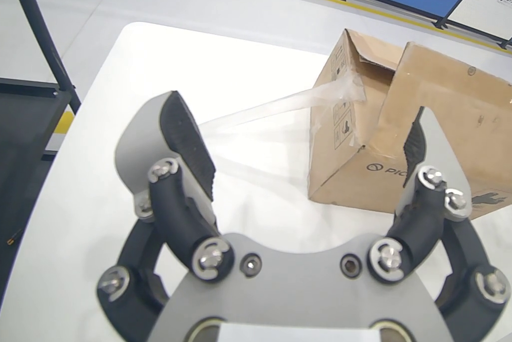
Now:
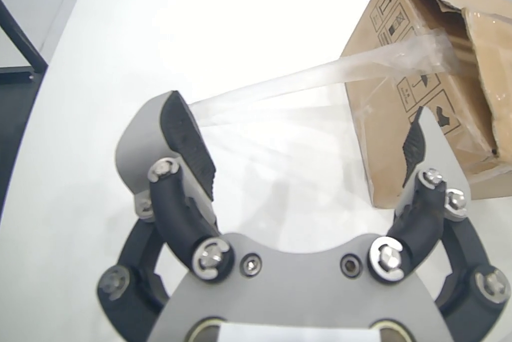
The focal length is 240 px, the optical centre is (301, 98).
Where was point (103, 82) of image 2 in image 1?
[129, 115]
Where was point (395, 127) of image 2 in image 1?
[352, 182]
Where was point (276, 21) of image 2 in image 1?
[274, 77]
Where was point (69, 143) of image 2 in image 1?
[95, 162]
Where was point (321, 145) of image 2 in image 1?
[296, 188]
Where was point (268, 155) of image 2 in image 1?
[251, 192]
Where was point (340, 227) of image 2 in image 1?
hidden
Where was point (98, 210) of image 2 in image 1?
[110, 221]
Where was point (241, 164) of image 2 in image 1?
[228, 197]
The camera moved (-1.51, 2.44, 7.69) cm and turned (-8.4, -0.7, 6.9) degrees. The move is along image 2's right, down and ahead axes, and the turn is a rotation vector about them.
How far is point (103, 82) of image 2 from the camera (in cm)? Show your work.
Match in image 1: (129, 115)
Lens distortion: too large to triangulate
Depth by eye ≈ 27.6 cm
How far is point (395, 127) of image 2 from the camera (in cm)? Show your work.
Match in image 1: (352, 182)
Lens distortion: small
Corrected for the turn = (352, 182) rotated by (8.4, 0.7, -6.9) degrees = (360, 138)
Parallax in x = 360 − 395 = -35 px
Pixels from centre = 360 − 301 = 59 px
Depth = (focal length × move right − pixels from centre × move ahead) / parallax = (240 × (-1.51) − 59 × 7.69) / (-35) = (-362.4 − 453.71) / (-35) = -816.11 / (-35) = 23.3 cm
